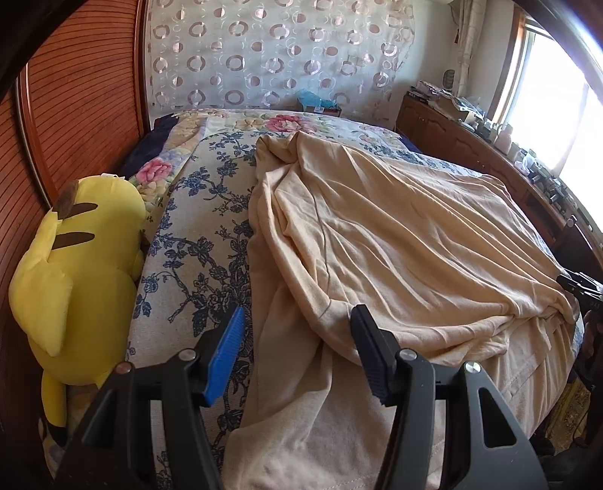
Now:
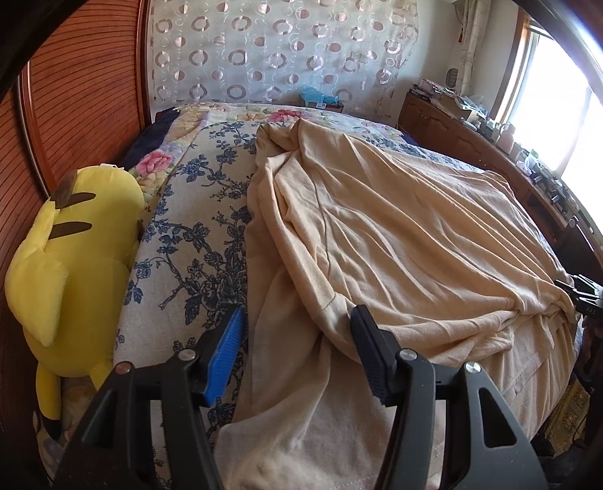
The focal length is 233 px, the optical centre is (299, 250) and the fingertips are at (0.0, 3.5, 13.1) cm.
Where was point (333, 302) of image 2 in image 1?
[329, 309]
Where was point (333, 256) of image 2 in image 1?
[332, 268]
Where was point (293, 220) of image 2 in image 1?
[292, 235]
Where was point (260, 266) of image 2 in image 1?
[263, 280]
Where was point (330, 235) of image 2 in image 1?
[329, 247]
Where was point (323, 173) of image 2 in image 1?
[322, 186]
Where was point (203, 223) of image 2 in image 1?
[207, 238]
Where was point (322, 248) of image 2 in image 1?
[321, 260]
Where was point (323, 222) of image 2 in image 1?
[322, 235]
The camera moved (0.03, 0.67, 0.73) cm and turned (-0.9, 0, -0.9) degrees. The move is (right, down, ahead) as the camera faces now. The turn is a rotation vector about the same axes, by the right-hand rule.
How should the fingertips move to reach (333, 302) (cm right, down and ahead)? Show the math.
Match in image 1: (329, 309)
Lens distortion: small
With the camera's turn undone = (329, 309) rotated by (0.9, 0, 0.9) degrees = (328, 306)
Parallax in x = 328 - 333 = -5 px, too small to triangulate
Estimated depth: about 11.7 cm
Right of the camera = (x - centre x) * depth / focal length = (333 - 299) * 11.7 / 233 = 1.7 cm
Down from the camera = (y - centre y) * depth / focal length = (302 - 250) * 11.7 / 233 = 2.6 cm
From the fingertips = (right, down, depth) - fingertips = (1.7, 2.6, 11.7) - (0.0, 3.5, 13.1) = (1.7, -0.9, -1.4) cm
If I closed now, would that point be between the fingertips? maybe
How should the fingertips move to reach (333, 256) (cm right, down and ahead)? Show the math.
Match in image 1: (332, 268)
Lens distortion: small
With the camera's turn undone = (332, 268) rotated by (0.9, 0, 0.9) degrees = (332, 265)
Parallax in y = 265 - 256 = 9 px, too small to triangulate
Estimated depth: about 14.7 cm
Right of the camera = (x - centre x) * depth / focal length = (333 - 299) * 14.7 / 233 = 2.1 cm
Down from the camera = (y - centre y) * depth / focal length = (256 - 250) * 14.7 / 233 = 0.4 cm
From the fingertips = (right, down, depth) - fingertips = (2.1, 0.4, 14.7) - (0.0, 3.5, 13.1) = (2.1, -3.1, 1.6) cm
If I closed now, would that point be between the fingertips? no
